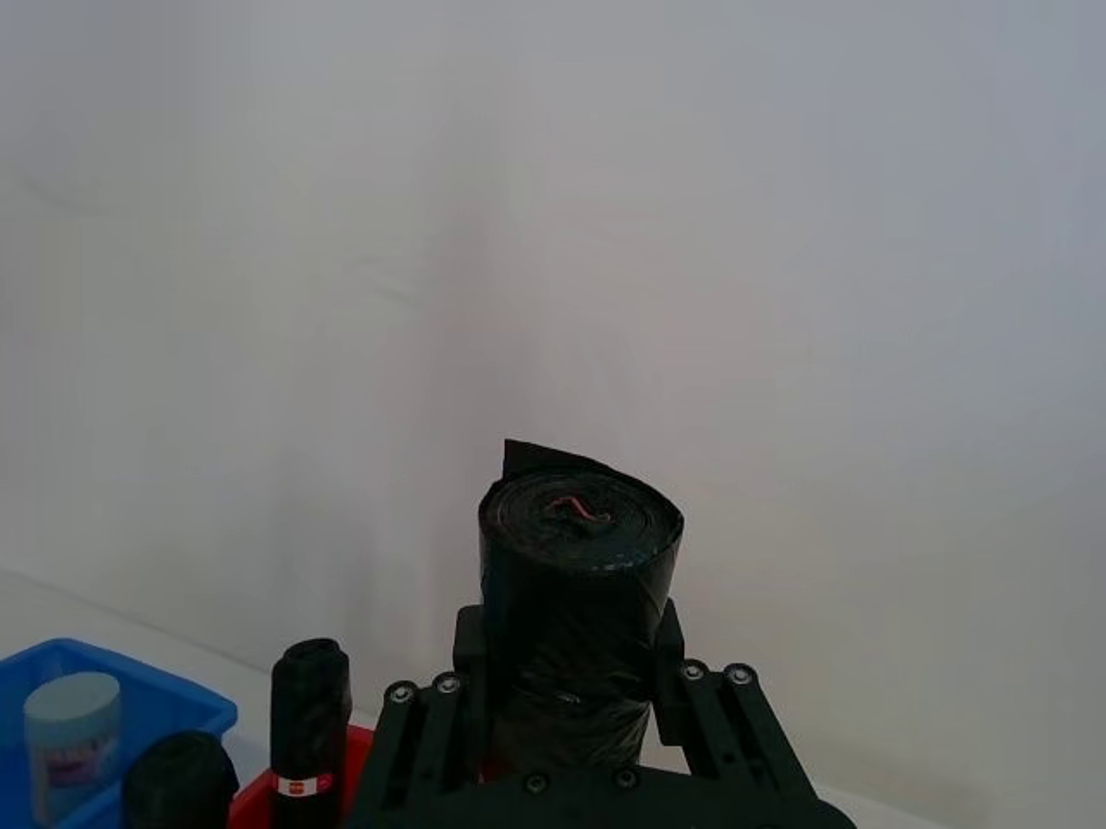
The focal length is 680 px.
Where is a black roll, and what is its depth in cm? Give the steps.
Pixel: (578, 536)
Edges: (484, 599), (655, 631)
Size in the image = √((655 - 484)² + (631 - 599)²) = 174 px
Physical size ≈ 3.7 cm
Depth = focal length · physical size / size in the image = 680 · 3.7 / 174 = 14.5 cm
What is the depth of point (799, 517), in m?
0.416
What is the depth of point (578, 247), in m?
0.443
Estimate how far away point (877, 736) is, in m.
0.418
